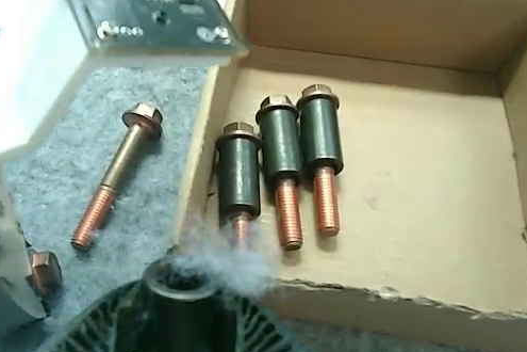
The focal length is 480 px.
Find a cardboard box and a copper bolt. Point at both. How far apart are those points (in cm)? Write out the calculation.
Cardboard box: at (426, 64), depth ≈ 25.9 cm
Copper bolt: at (143, 118), depth ≈ 22.4 cm
Difference in the image plane ≈ 15.2 cm
Depth difference = 25.9 - 22.4 = 3.5 cm
Distance = sqrt(difference in the image plane^2 + depth difference^2) = sqrt(15.2^2 + 3.5^2) = 15.6 cm
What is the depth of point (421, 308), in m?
0.155
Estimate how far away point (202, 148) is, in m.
0.176
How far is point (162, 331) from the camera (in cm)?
11.3
